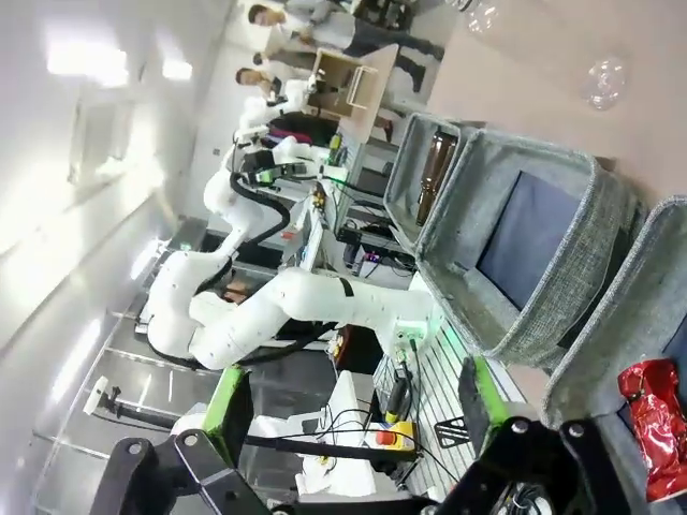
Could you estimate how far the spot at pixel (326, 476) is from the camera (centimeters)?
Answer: ~119.9 centimeters
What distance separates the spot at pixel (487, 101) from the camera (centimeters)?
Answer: ~66.2 centimeters
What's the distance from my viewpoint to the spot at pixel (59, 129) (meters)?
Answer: ~2.112 meters
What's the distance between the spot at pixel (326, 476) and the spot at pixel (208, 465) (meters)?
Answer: ~1.305 meters
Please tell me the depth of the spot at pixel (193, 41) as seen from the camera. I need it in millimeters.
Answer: ~3844 millimeters
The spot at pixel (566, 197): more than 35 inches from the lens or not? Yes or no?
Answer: No
